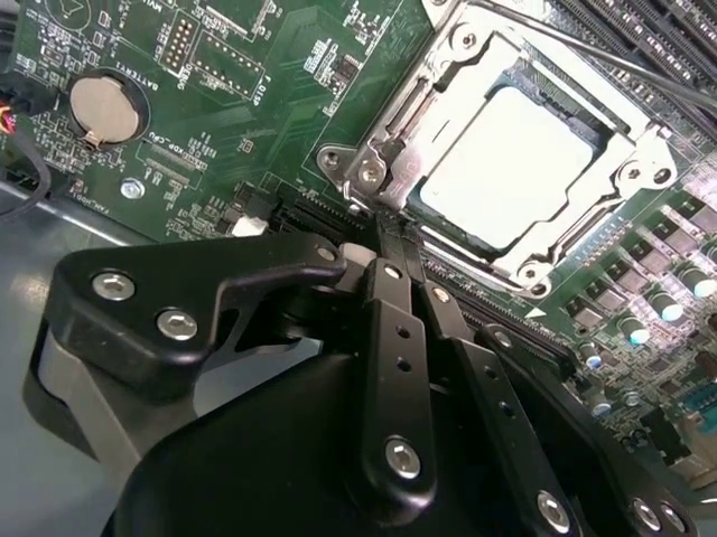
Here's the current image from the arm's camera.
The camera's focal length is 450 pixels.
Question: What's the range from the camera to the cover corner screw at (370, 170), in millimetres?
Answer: 142

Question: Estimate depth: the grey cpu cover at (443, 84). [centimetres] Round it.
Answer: 13

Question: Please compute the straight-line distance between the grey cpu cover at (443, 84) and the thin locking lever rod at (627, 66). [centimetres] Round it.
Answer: 5

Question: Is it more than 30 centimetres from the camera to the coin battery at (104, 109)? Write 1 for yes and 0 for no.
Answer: 0

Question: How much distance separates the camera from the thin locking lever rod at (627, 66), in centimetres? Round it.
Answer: 13

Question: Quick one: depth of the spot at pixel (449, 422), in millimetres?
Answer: 84

